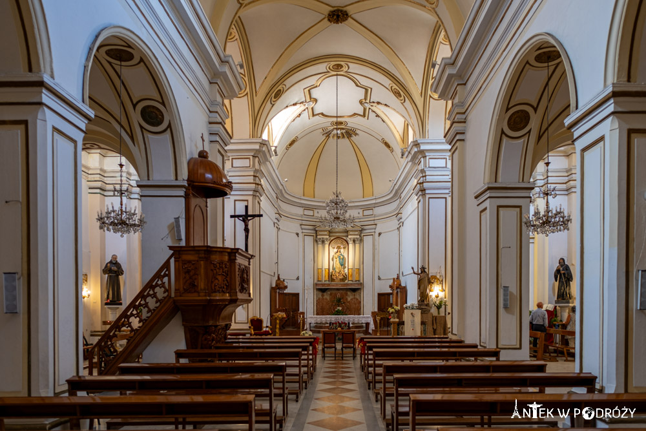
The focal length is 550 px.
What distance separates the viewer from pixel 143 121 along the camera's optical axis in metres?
8.86

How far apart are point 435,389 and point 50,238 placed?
3.69 m

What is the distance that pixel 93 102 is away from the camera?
31.2 feet

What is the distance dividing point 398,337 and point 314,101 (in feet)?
38.7

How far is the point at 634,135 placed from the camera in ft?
15.7

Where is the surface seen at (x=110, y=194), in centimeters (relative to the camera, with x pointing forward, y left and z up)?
(1594, 618, 60)

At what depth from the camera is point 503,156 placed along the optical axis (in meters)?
8.86

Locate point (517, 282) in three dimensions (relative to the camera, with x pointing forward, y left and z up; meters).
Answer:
(8.76, -3.11, -1.06)

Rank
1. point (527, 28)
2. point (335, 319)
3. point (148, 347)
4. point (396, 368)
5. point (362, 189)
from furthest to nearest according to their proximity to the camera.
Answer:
point (362, 189) > point (335, 319) > point (148, 347) > point (527, 28) > point (396, 368)

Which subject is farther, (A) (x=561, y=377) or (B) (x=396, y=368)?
(B) (x=396, y=368)

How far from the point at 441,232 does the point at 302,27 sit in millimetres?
6854

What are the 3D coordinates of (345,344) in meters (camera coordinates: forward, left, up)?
(14.82, -0.62, -3.47)

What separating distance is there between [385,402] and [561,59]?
5.11m

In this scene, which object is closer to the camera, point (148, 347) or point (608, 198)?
point (608, 198)

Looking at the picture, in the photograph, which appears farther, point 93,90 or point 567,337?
point 567,337

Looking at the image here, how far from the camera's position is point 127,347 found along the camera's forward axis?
295 inches

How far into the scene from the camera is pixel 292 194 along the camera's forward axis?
2412 centimetres

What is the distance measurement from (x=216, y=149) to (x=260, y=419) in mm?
6369

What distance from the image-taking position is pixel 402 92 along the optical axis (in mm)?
16219

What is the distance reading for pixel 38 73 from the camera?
4562 mm

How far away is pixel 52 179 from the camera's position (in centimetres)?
476

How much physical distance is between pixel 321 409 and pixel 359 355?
7567 millimetres

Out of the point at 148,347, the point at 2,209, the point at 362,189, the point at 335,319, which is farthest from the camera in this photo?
the point at 362,189
